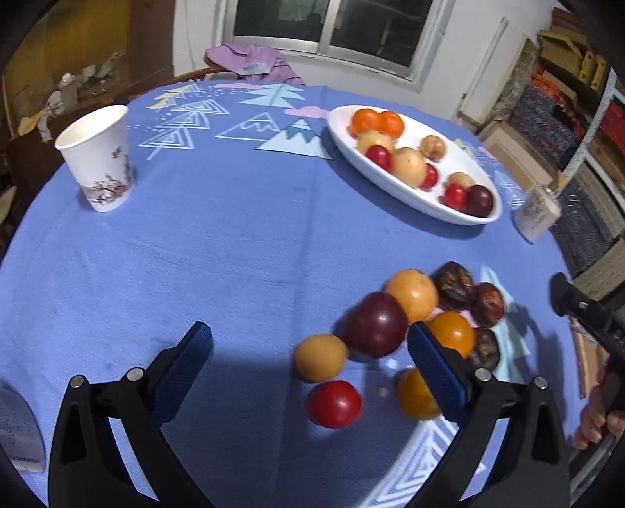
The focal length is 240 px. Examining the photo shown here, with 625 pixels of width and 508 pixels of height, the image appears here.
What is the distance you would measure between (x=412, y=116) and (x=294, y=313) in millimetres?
520

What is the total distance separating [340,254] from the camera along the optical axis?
18.4cm

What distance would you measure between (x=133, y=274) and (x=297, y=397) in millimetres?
138

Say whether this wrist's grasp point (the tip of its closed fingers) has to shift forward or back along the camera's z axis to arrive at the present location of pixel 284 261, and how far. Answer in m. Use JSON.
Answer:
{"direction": "forward", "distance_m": 0.040}

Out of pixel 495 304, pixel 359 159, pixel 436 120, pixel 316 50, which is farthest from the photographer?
pixel 316 50

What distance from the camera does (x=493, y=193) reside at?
0.258m

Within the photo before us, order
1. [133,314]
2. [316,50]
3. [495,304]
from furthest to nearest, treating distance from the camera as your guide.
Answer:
[316,50] > [495,304] > [133,314]

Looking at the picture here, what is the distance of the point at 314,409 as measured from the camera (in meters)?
0.105

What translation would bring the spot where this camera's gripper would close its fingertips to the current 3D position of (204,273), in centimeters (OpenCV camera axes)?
(-7.1, -2.4, 2.2)

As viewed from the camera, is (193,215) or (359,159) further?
(359,159)

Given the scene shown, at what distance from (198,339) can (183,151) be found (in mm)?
230

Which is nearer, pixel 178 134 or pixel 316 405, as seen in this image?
pixel 316 405

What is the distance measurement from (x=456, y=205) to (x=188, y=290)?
269 mm

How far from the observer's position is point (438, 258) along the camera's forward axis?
20.2 centimetres

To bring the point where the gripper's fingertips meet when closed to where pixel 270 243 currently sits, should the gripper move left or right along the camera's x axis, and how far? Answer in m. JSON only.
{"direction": "left", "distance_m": 0.028}

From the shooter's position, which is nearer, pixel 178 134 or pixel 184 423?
pixel 184 423

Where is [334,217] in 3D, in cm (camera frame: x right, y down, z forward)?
(2.3, -3.5, 20.5)

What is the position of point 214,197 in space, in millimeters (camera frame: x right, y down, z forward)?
(-82, -53, 195)

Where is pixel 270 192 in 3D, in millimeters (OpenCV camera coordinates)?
(-34, -59, 209)

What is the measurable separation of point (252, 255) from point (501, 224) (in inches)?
14.06

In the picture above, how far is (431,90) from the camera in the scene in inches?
39.96

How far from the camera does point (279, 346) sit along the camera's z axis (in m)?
0.136

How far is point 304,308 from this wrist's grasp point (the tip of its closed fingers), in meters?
0.022

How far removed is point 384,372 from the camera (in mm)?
136

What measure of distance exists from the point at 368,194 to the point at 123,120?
241 millimetres

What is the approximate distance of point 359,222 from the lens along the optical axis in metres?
0.207

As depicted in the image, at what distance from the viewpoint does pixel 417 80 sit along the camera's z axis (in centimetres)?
102.0
